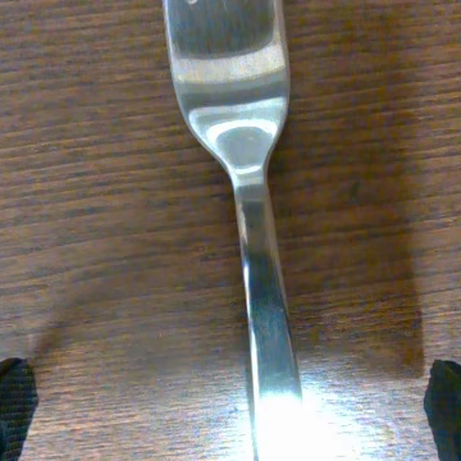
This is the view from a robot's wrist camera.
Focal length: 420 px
Input: Which side of the fingers is the metal spoon at (249, 256) on, and how far over in cm? Just the number. Positive means left.
Output: -0.5
Input: Tell me whether the jaws would still fall short of the metal spoon at (249, 256) once pushed 2 centimeters along their axis.
Output: No.
